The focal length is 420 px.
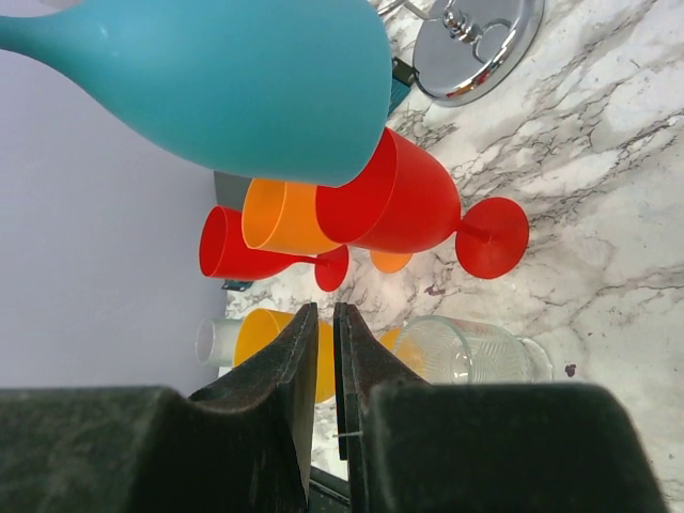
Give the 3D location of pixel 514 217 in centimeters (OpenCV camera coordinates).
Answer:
(14.7, -3.7, 36.2)

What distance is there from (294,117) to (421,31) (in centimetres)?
40.0

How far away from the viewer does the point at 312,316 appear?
13.1cm

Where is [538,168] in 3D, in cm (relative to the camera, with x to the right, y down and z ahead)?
(16.5, -7.8, 35.6)

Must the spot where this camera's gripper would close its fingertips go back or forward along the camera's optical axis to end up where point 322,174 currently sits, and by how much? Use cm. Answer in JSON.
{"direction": "forward", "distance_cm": 2.8}

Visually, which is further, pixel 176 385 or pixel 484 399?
pixel 176 385

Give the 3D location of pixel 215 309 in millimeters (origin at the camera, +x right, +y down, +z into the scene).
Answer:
(-268, 103, 865)

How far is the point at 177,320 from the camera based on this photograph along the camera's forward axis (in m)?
0.82

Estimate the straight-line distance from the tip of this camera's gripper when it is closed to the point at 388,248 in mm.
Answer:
143

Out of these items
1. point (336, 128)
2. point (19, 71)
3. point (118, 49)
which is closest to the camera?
point (118, 49)

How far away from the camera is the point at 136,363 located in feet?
2.50

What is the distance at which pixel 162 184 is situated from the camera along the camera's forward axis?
83.4cm

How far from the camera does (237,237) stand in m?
0.44

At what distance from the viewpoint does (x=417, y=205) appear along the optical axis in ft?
0.86

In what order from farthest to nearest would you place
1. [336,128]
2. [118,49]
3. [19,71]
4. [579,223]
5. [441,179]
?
1. [19,71]
2. [579,223]
3. [441,179]
4. [336,128]
5. [118,49]

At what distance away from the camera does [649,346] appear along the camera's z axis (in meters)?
0.27

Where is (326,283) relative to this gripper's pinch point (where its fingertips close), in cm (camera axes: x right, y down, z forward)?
(-1.9, 1.3, 41.6)

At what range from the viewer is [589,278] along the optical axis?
0.31 meters

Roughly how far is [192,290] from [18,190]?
332 millimetres

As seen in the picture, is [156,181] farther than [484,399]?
Yes

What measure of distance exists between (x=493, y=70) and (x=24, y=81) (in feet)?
2.53

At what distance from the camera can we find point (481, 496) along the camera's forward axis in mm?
28

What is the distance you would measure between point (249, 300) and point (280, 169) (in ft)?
1.99

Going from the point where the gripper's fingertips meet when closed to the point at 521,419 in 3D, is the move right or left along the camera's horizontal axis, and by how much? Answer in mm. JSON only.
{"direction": "right", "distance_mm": 19}

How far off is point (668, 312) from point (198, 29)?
1.010 ft

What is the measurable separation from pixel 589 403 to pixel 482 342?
242 mm

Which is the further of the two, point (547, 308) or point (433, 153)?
point (433, 153)
